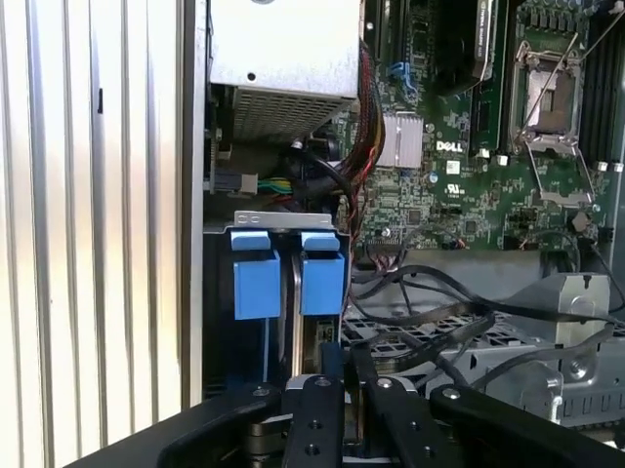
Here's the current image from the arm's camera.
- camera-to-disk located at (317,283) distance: 0.178 m
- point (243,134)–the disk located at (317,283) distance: 0.128 m
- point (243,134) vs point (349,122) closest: point (243,134)
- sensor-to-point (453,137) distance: 0.339 m
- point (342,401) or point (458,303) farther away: point (458,303)
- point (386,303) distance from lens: 0.350 m
